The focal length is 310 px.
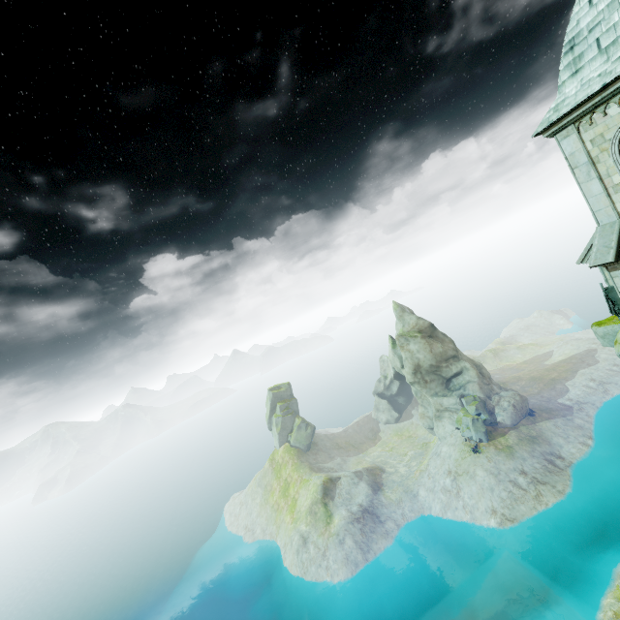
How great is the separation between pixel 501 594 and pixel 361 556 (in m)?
19.4

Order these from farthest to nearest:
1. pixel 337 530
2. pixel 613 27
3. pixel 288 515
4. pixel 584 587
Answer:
pixel 288 515 → pixel 337 530 → pixel 584 587 → pixel 613 27

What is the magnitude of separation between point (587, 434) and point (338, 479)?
4513 centimetres

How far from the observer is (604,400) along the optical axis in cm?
6019

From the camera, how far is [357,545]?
5106 centimetres

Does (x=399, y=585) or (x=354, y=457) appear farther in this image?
(x=354, y=457)

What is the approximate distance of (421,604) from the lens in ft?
141

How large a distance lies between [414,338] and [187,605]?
2871 inches

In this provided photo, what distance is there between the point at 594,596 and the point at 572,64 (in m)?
49.7

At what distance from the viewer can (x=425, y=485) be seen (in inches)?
2211

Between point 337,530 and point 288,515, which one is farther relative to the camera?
point 288,515

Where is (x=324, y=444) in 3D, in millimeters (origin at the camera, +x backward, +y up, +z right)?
(-79812, -34544, 3617)

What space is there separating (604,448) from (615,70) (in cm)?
6237

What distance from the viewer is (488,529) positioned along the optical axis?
150 ft

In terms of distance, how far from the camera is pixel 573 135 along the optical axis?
1292 centimetres

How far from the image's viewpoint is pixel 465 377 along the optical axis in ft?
211

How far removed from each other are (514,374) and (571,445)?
29.4 metres

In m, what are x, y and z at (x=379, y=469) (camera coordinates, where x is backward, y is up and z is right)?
(-65.94, -33.90, 14.73)

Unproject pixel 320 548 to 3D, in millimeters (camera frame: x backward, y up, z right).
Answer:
(-53219, -40995, 1746)

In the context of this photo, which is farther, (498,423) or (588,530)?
(498,423)

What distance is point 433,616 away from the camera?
41.6 meters

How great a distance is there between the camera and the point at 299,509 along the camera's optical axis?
2467 inches

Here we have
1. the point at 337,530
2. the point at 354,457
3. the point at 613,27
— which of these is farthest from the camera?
the point at 354,457
